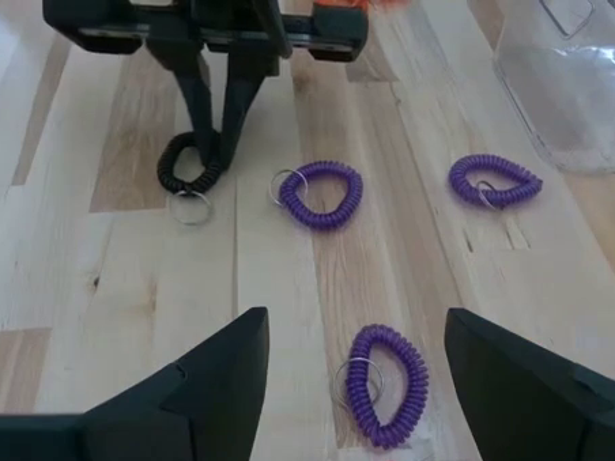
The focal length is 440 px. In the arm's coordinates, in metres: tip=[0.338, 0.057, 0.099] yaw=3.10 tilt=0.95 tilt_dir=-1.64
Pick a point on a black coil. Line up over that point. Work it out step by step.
Black coil: pixel (183, 142)
Spot straight below the gripper: (327, 423)
Gap right in the picture ≈ -0.094 m
Gap up in the picture ≈ 0.172 m
Picture right, in the arm's axes = (cos(yaw), sin(yaw)) = (cos(3.10), sin(3.10)) = (-0.999, 0.042)
Picture up, in the arm's axes = (-sin(yaw), cos(yaw)) = (-0.042, -0.999)
Move = gap right × picture right + gap up × picture up = -0.094 × (-0.999, 0.042) + 0.172 × (-0.042, -0.999) = (0.087, -0.176) m
Goal = tip + move = (0.338, 0.057) + (0.087, -0.176) = (0.425, -0.119) m
Distance to move = √(0.087² + (-0.176)²) = 0.196 m
Already lined up (within 0.02 m)? 0.196 ≥ 0.02, so no
